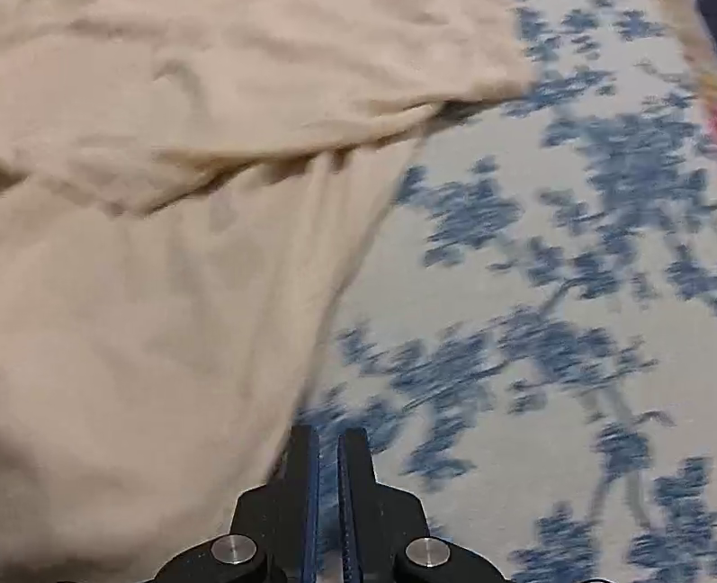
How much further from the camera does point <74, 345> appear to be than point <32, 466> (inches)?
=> 1.3in
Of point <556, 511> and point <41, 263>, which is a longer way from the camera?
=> Point <41, 263>
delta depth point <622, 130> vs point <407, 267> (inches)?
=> 1.6in
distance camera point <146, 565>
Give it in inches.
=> 5.0in
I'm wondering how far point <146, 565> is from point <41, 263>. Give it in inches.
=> 5.0in
